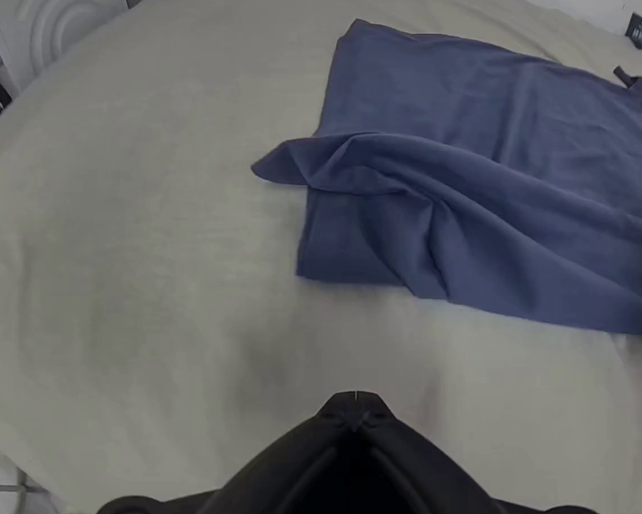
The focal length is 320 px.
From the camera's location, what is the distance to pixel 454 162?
170 mm

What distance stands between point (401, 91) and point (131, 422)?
311 millimetres

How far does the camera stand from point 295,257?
0.602 ft

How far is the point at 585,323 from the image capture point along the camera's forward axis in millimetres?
144

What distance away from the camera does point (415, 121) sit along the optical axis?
229 millimetres

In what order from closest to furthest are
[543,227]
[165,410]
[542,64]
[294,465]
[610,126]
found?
[294,465], [165,410], [543,227], [610,126], [542,64]

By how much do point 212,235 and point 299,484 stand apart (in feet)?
0.530

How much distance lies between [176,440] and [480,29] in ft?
1.958

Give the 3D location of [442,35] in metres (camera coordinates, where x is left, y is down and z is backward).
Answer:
(-0.146, -0.283, -0.324)

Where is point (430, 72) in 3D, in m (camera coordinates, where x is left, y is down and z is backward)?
(-0.103, -0.184, -0.269)

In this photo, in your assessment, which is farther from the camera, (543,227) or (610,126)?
(610,126)

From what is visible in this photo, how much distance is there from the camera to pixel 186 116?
0.271m

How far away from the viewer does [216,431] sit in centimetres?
13.7

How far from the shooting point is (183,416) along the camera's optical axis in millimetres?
141

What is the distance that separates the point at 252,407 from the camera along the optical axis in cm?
14.3

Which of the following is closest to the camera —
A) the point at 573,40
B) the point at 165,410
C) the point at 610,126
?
the point at 165,410

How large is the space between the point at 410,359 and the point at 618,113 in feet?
1.380

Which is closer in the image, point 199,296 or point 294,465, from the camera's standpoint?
point 294,465

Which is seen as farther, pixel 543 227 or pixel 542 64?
pixel 542 64

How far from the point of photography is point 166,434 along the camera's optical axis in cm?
13.6

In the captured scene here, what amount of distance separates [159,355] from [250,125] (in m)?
0.190

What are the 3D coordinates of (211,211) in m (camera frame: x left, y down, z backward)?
(0.073, -0.030, -0.206)

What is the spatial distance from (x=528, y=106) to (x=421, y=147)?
0.577 feet
